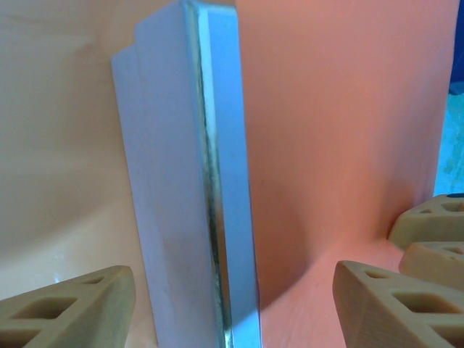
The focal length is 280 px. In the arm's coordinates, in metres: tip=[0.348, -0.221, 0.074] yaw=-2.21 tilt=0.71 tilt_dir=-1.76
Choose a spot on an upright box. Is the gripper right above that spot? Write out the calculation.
Upright box: pixel (188, 181)
Spot straight below the gripper: (231, 275)
Gap right in the picture ≈ -0.019 m
Gap up in the picture ≈ 0.034 m
Picture right, in the arm's axes = (cos(yaw), sin(yaw)) = (cos(-2.21), sin(-2.21)) = (-0.597, -0.803)
Picture up, in the arm's axes = (-sin(yaw), cos(yaw)) = (0.803, -0.597)
Move = gap right · picture right + gap up · picture up = -0.019 · (-0.597, -0.803) + 0.034 · (0.803, -0.597) = (0.039, -0.005) m
Target = tip + move = (0.348, -0.221) + (0.039, -0.005) = (0.387, -0.226) m
Distance to move = √(0.039² + (-0.005)²) = 0.039 m
Lined up (within 0.02 m)? 0.039 ≥ 0.02, so no
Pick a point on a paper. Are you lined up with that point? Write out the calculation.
Paper: pixel (333, 145)
Spot straight below the gripper: (231, 275)
Gap right in the picture ≈ 0.035 m
Gap up in the picture ≈ 0.042 m
Picture right, in the arm's axes = (cos(yaw), sin(yaw)) = (cos(-2.21), sin(-2.21)) = (-0.597, -0.803)
Picture up, in the arm's axes = (-sin(yaw), cos(yaw)) = (0.803, -0.597)
Move = gap right · picture right + gap up · picture up = 0.035 · (-0.597, -0.803) + 0.042 · (0.803, -0.597) = (0.013, -0.053) m
Target = tip + move = (0.348, -0.221) + (0.013, -0.053) = (0.361, -0.274) m
Distance to move = √(0.013² + (-0.053)²) = 0.055 m
Lined up (within 0.02 m)? 0.055 ≥ 0.02, so no
